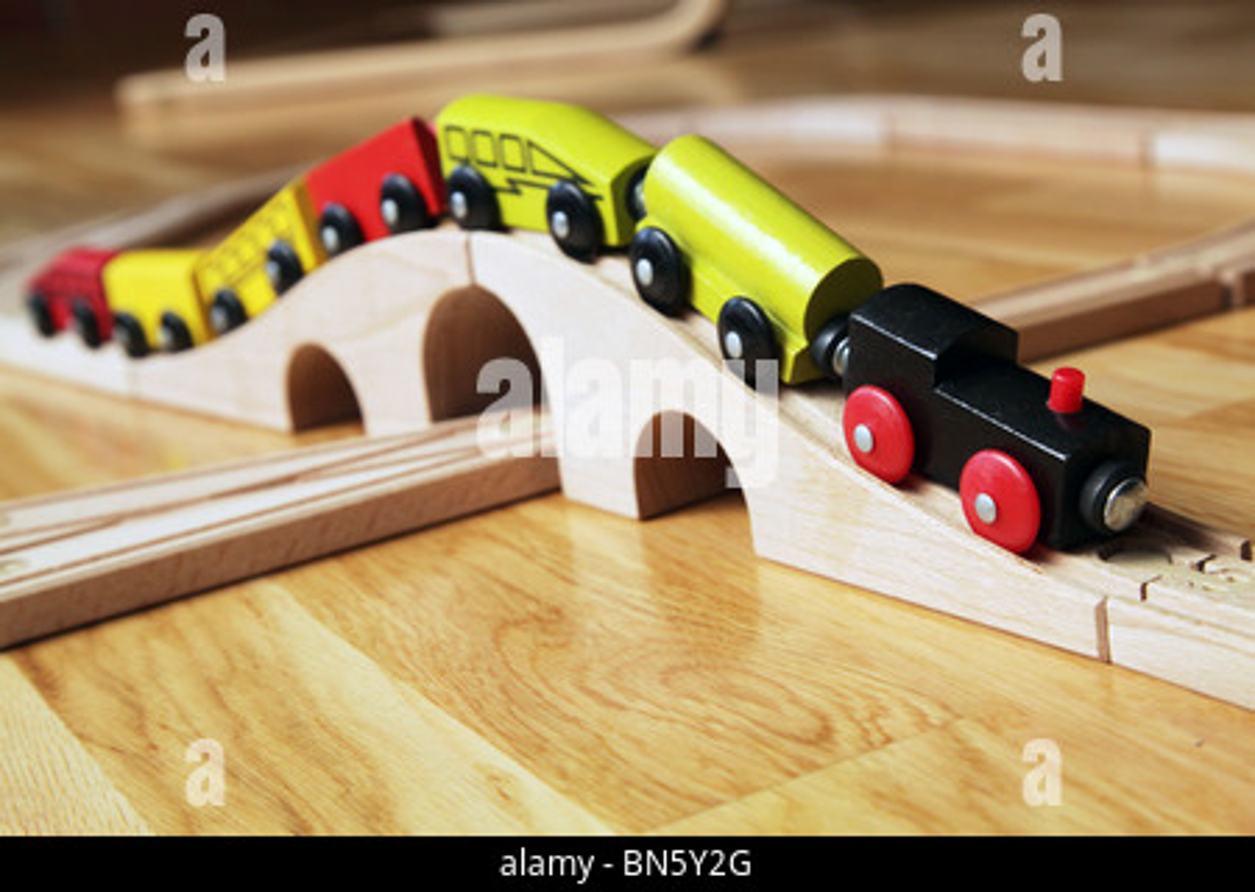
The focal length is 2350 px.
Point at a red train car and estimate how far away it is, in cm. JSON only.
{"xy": [377, 188], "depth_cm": 68.7}
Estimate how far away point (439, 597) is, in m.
0.591
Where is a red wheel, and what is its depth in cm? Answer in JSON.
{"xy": [999, 500], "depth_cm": 52.4}
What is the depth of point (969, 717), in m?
0.504
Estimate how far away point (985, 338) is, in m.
0.541
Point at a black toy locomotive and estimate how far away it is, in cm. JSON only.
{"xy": [985, 422], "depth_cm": 52.7}
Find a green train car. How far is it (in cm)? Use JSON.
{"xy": [746, 263], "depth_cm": 57.8}
